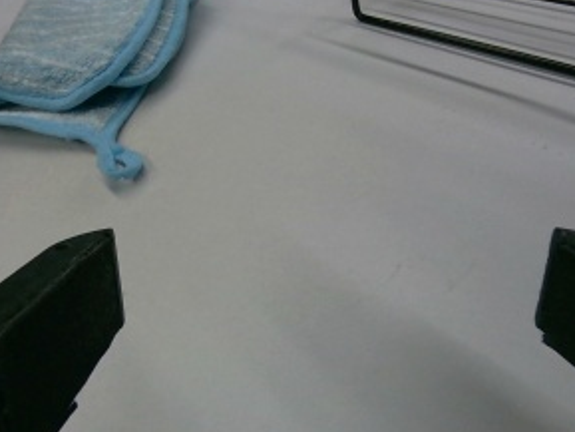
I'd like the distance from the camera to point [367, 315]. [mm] 145 millimetres
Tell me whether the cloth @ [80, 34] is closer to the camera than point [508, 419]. No
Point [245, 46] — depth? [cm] 27.1 centimetres
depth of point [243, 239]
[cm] 17.7 centimetres
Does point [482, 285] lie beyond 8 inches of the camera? No
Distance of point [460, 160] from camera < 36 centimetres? Yes
